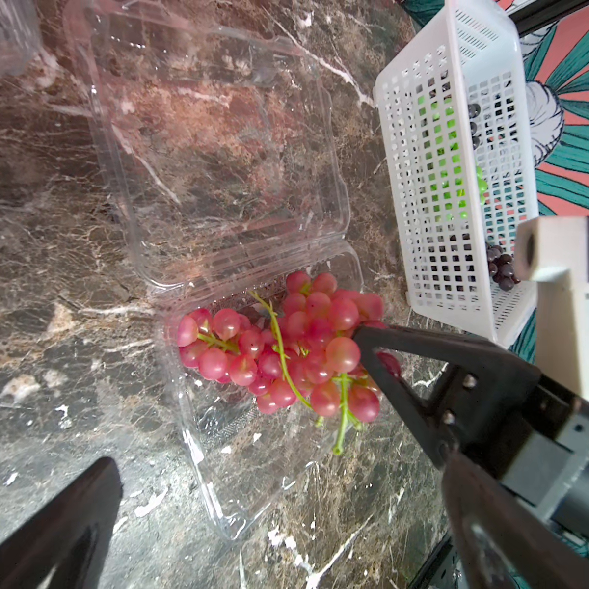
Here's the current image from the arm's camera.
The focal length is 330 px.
What is the projected distance from the fingertips to the white basket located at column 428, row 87 along the approach direction?
316 mm
Forward gap along the gripper's axis between gripper tips and the container located at column 212, row 127?
205 mm
need to line up on the white basket, how much each way
151 mm right, 105 mm up
Is the container located at column 212, row 127 leftward or rightward of the gripper?
Left
In the gripper's frame of reference, is the container located at column 212, row 127 up or down from the jaws' axis, and how much?
75 mm up
